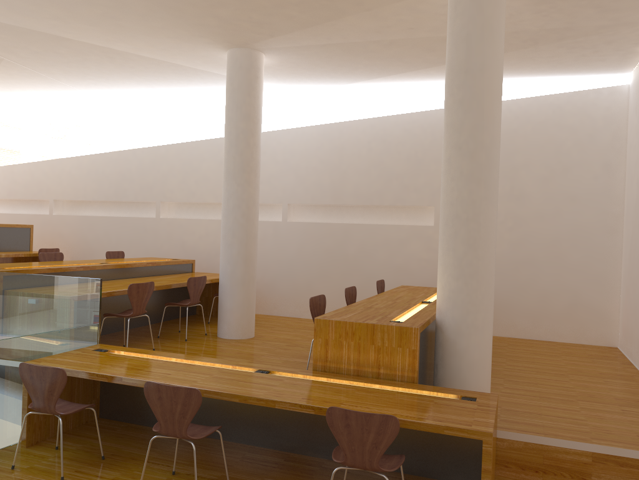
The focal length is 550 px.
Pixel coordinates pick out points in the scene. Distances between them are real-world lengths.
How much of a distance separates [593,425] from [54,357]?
3.84m

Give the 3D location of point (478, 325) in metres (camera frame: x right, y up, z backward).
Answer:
(1.17, -0.63, -4.06)

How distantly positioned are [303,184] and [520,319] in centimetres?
343

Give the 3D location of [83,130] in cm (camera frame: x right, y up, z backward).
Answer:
(-403, 187, -948)

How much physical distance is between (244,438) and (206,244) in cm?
475

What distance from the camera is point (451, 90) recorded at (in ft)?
13.6

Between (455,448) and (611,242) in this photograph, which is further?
(611,242)

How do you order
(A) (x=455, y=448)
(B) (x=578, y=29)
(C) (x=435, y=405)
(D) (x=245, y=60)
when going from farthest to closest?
1. (D) (x=245, y=60)
2. (B) (x=578, y=29)
3. (A) (x=455, y=448)
4. (C) (x=435, y=405)

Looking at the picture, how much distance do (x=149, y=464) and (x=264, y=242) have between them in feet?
15.4

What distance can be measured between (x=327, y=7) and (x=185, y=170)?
4.45 meters

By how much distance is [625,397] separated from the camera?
4442mm

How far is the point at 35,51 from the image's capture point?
7.00m

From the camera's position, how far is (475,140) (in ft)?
13.3

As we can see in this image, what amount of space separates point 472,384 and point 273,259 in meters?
4.51

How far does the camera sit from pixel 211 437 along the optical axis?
4.23 m

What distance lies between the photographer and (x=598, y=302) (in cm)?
666

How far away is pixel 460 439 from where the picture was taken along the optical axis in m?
3.60

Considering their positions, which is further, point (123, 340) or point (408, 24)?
point (123, 340)

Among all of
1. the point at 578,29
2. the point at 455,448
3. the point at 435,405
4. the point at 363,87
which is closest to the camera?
the point at 435,405

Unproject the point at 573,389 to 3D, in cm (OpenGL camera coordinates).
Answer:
(212, -124, -463)

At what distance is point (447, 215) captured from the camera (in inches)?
163

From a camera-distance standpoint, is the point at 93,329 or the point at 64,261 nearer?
the point at 93,329

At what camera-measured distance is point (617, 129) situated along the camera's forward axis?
660 centimetres
